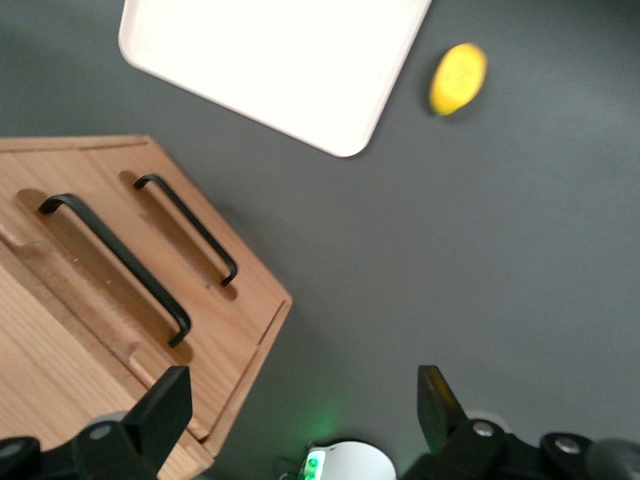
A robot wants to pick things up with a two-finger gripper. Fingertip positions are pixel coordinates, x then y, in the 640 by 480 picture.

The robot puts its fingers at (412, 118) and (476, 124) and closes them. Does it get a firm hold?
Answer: No

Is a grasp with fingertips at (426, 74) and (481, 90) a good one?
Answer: Yes

